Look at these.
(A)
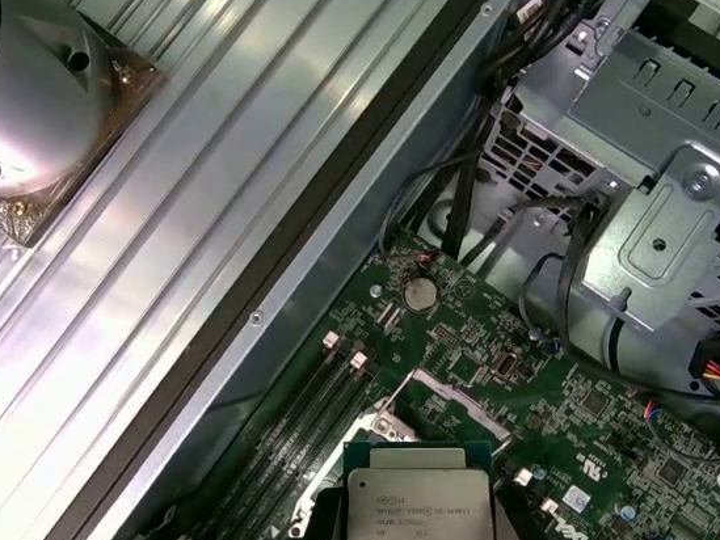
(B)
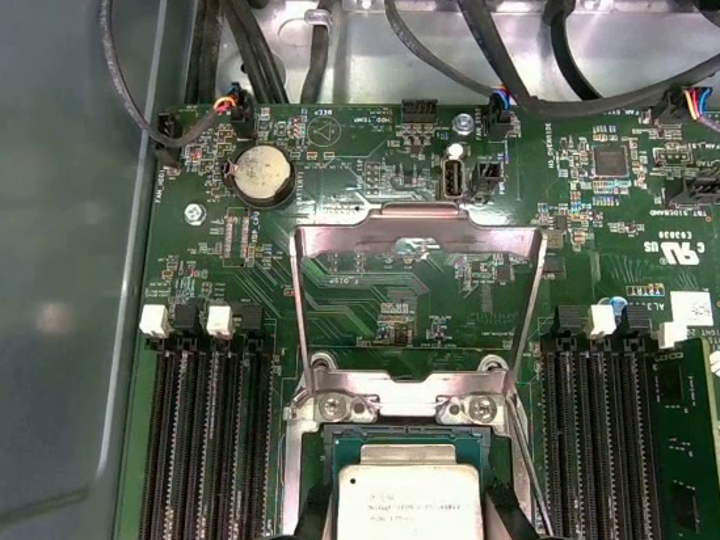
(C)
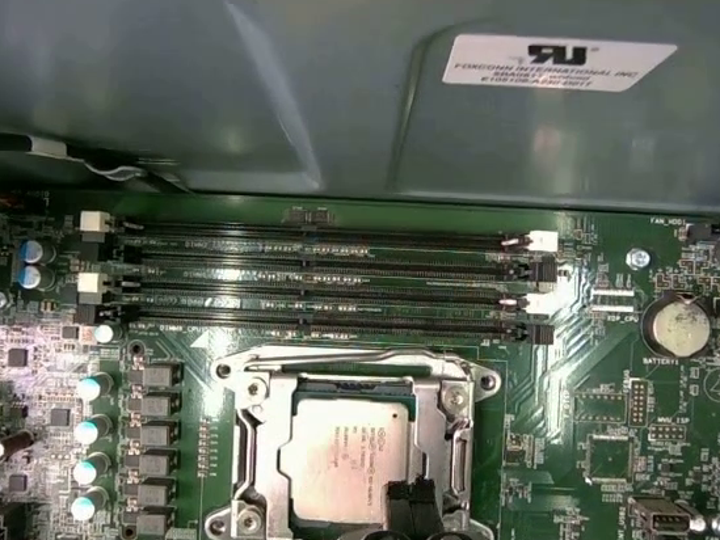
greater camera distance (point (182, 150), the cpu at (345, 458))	The cpu at (345, 458)
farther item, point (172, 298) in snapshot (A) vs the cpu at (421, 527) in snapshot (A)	Point (172, 298) in snapshot (A)
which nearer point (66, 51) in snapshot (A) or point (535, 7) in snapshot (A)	Point (535, 7) in snapshot (A)
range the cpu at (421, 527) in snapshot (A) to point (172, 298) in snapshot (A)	26.8 cm
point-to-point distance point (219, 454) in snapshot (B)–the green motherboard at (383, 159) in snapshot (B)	11.3 cm
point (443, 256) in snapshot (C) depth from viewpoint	18.3 cm
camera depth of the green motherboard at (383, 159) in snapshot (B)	18.7 cm
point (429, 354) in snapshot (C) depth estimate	18.2 cm
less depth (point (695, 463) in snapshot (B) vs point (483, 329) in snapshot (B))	Point (695, 463) in snapshot (B)
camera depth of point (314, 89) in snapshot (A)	37.6 cm
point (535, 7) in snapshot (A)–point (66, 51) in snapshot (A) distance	29.9 cm
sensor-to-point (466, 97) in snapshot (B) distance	20.6 cm
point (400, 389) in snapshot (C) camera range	18.0 cm
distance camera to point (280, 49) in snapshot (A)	38.0 cm
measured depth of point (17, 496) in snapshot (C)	18.5 cm
